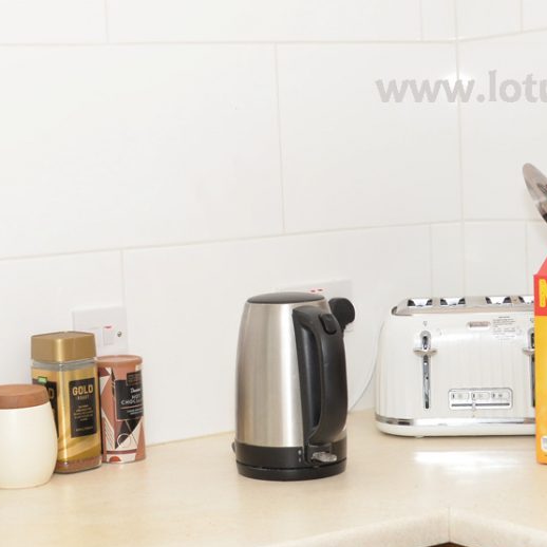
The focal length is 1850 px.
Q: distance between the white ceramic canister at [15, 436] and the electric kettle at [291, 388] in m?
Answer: 0.35 m
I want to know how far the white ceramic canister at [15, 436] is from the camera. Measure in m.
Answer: 2.30 m
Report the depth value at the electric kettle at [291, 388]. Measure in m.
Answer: 2.28 m
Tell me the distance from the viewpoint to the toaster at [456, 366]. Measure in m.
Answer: 2.47 m
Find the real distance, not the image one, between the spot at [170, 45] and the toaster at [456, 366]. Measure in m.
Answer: 0.58 m
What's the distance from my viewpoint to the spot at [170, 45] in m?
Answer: 2.52 m
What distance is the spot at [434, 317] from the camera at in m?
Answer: 2.49 m
